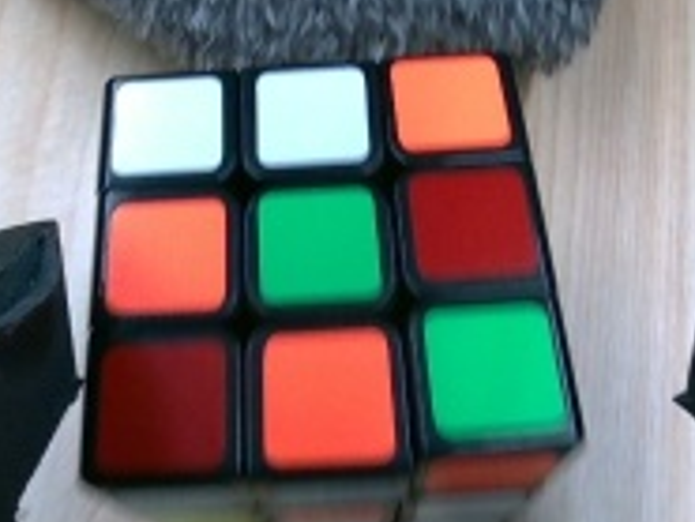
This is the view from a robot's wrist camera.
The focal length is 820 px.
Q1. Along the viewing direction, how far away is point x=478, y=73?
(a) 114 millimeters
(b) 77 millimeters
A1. (a)

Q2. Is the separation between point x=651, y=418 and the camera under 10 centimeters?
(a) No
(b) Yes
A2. (a)

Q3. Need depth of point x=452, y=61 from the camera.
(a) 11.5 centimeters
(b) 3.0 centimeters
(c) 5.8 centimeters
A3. (a)

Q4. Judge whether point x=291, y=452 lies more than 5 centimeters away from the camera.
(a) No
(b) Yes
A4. (b)

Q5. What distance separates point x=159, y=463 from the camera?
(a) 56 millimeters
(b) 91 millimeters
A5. (b)

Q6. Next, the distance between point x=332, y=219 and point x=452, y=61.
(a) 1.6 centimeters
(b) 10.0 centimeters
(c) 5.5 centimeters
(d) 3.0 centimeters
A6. (d)

